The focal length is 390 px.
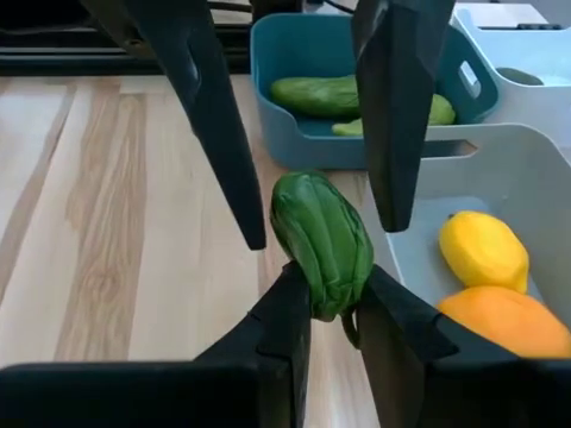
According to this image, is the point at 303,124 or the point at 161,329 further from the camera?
the point at 303,124

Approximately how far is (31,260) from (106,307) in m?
0.073

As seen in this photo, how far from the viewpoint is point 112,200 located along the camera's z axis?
12.87 inches

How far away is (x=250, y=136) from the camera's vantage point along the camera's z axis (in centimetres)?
38.2

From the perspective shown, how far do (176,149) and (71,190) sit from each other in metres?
0.096

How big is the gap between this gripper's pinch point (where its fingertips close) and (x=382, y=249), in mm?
161

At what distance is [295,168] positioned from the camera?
350mm

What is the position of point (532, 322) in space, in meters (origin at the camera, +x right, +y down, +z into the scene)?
(0.144, 0.064, 0.220)

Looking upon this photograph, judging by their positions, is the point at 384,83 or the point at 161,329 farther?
the point at 161,329

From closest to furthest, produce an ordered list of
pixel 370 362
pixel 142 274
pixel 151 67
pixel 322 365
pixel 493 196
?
pixel 370 362 → pixel 322 365 → pixel 142 274 → pixel 493 196 → pixel 151 67

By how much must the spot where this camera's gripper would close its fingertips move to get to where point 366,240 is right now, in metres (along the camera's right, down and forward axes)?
(0.008, -0.012, -0.009)

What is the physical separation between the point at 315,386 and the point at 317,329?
0.124ft

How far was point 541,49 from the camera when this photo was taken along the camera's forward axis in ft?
1.457

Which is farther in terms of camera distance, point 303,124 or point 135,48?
point 303,124

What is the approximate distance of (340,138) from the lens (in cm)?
31.2

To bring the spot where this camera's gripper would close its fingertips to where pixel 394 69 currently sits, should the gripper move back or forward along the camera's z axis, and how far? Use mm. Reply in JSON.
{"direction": "back", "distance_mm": 19}

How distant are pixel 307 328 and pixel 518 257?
24.2 centimetres

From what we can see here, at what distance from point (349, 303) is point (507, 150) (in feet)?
0.875

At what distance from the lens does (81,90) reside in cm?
41.3

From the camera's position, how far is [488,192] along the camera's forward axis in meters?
0.331

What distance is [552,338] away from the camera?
8.49 inches

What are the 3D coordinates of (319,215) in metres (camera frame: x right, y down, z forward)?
(0.009, 0.000, 0.097)

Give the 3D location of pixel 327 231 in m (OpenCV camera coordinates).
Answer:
(0.011, 0.004, 0.096)

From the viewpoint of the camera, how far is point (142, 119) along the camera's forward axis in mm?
389

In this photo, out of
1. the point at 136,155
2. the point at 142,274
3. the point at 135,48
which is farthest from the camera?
the point at 136,155

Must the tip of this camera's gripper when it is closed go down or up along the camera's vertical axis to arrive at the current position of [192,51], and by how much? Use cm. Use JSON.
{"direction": "up", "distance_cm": 5.6}

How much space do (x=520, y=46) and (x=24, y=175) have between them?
0.535 metres
